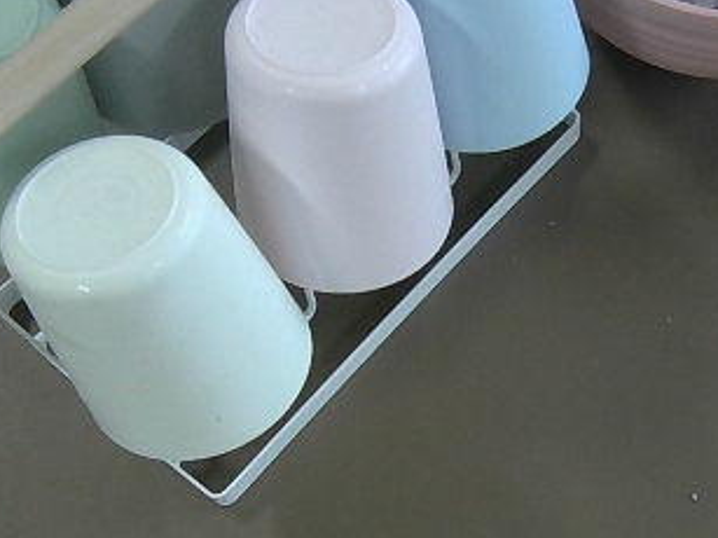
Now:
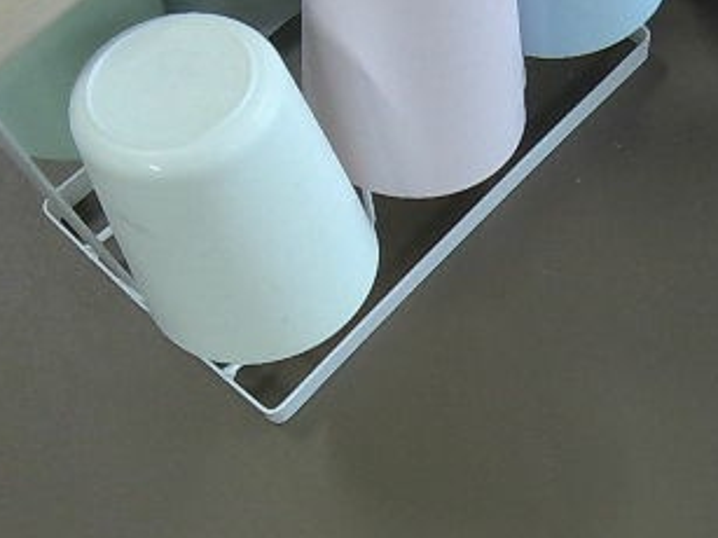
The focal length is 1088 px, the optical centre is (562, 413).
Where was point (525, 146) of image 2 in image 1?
[459, 229]
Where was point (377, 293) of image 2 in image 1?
[315, 380]
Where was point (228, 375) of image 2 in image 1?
[173, 464]
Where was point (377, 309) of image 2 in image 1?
[319, 393]
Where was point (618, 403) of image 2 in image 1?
[557, 477]
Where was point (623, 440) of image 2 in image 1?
[562, 513]
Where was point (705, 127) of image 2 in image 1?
[636, 204]
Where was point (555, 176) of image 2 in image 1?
[492, 256]
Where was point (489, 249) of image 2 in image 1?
[429, 328]
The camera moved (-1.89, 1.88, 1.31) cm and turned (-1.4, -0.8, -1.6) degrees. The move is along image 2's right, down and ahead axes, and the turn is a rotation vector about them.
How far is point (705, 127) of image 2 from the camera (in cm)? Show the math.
Same point in image 1: (636, 204)
Lens distortion: small
With the camera's turn undone = (636, 204) rotated by (1.4, 0.8, 1.6) degrees = (658, 178)
Shift in y = 178 - 127 = 51 px
Pixels from centre = 178 - 413 = -235 px
Depth = (focal length * move down - pixels from centre * move ahead) / shift = (1088 * 1.88 - (-235) * 1.31) / 51 = (2045.44 - (-307.85)) / 51 = 2353.29 / 51 = 46.1 cm
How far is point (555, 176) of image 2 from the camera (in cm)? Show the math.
Same point in image 1: (492, 256)
Lens distortion: small
With the camera's turn undone = (492, 256) rotated by (1.4, 0.8, 1.6) degrees = (512, 227)
Shift in y = 227 - 176 = 51 px
Pixels from centre = 227 - 413 = -186 px
Depth = (focal length * move down - pixels from centre * move ahead) / shift = (1088 * 1.88 - (-186) * 1.31) / 51 = (2045.44 - (-243.66)) / 51 = 2289.1 / 51 = 44.9 cm
